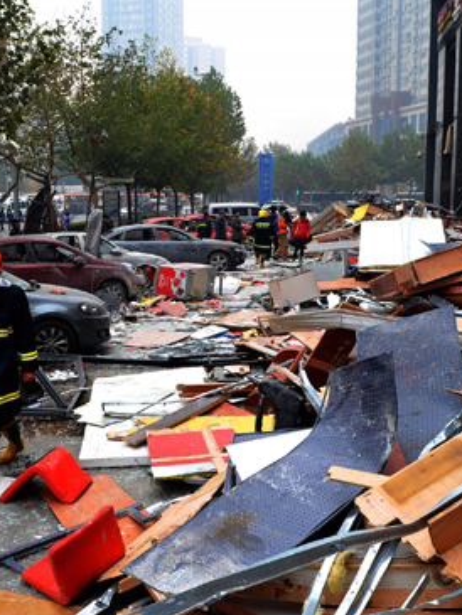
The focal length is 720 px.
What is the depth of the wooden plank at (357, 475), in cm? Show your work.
Edge pixels: (327, 472), (383, 483)
Physical size ≈ 29.8 cm
Size in pixels = sqrt((383 - 327)^2 + (483 - 472)^2) = 57 px
Depth = focal length * physical size / size in pixels = 720 * 29.8 / 57 = 376.4 cm
